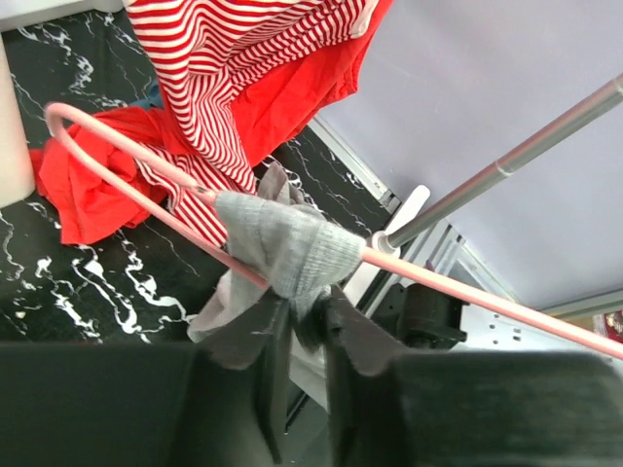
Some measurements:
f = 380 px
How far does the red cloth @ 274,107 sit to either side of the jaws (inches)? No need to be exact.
2 inches left or so.
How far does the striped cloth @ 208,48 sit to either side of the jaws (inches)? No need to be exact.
4 inches left or so.
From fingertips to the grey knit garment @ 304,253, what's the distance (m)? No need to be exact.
0.03 metres from the fingertips.
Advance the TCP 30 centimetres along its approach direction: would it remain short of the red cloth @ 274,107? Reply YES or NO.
YES
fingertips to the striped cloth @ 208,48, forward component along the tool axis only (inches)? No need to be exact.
Still 12 inches.
